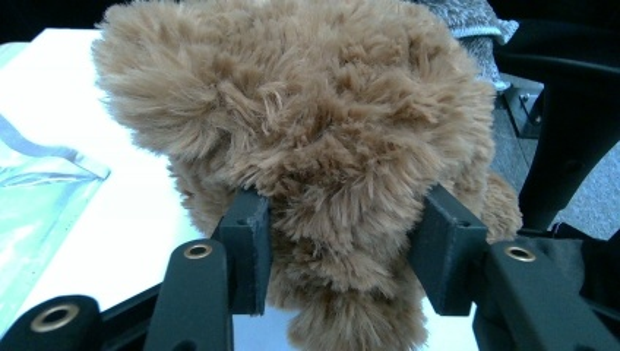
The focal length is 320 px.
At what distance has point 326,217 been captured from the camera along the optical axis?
0.279 feet

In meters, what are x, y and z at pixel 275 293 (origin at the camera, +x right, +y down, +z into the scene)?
(-0.010, 0.034, 0.092)

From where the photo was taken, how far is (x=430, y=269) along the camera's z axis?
8.1 centimetres

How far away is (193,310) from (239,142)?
48mm

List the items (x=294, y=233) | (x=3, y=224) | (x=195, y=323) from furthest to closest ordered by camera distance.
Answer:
(x=3, y=224), (x=294, y=233), (x=195, y=323)

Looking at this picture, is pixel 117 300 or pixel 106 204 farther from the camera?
pixel 106 204

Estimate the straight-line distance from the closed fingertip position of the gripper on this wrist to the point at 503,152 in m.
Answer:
1.227

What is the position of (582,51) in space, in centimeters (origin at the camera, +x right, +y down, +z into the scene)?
(25.4, -11.6, 29.4)

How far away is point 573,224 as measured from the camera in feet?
3.134

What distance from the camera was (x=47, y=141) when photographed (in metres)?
0.290

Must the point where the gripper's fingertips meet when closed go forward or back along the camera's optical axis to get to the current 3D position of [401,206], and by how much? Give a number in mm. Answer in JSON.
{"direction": "back", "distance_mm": 30}

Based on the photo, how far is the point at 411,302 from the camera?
0.094m

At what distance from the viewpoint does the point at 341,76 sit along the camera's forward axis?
0.086m

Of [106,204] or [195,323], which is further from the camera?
[106,204]

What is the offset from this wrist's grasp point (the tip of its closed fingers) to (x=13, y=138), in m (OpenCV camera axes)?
(-0.178, -0.029, 0.065)

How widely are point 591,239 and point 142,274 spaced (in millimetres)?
473

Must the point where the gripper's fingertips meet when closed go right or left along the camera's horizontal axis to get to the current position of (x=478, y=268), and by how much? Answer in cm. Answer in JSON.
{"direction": "right", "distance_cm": 2.8}

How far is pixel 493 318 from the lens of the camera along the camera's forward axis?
6.5cm

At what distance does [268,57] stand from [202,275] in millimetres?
60

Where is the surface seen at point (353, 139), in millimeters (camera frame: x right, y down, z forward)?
(11, -9, 82)

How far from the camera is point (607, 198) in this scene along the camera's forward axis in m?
1.008

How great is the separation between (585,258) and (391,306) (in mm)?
338

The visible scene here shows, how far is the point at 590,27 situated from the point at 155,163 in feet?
1.443

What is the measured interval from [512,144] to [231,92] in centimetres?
131.2

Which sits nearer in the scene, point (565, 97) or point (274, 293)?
point (274, 293)

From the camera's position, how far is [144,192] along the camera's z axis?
25.2 centimetres

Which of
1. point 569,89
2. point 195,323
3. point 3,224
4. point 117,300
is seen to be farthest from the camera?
point 569,89
